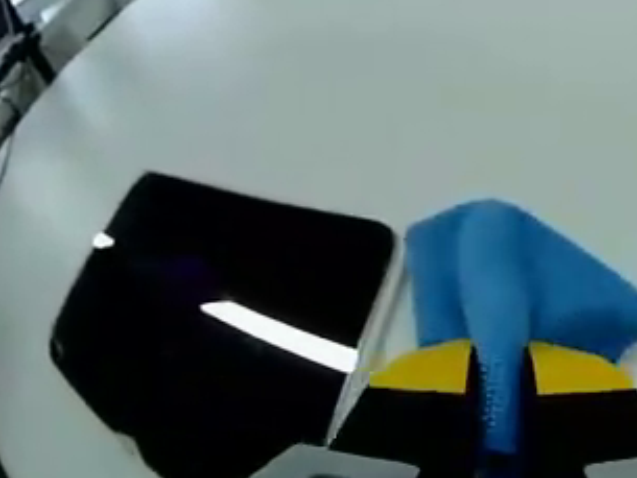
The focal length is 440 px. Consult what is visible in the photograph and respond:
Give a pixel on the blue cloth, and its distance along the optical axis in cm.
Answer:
(516, 284), 10.8 cm

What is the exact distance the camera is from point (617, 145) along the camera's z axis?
0.17 meters

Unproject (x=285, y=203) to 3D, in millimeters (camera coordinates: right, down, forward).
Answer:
(-18, -18, 235)

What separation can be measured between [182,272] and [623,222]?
0.22 metres

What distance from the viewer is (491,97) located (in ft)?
0.73

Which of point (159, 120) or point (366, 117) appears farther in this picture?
point (159, 120)

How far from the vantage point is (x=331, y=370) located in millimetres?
173

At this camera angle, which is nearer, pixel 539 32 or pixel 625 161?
pixel 625 161

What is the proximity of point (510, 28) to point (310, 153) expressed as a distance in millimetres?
158

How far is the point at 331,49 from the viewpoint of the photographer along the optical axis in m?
0.32

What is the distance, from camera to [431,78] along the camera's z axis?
0.25m

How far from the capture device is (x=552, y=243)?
0.381 feet

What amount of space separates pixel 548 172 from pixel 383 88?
125 mm

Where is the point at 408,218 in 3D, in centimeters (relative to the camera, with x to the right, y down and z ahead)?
(4.2, -1.0, 20.4)

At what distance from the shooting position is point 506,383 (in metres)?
0.09

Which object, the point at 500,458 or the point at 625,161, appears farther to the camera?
the point at 625,161

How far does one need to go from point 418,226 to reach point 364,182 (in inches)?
3.38

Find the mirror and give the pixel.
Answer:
[216, 328]

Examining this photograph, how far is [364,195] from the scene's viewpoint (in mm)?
223
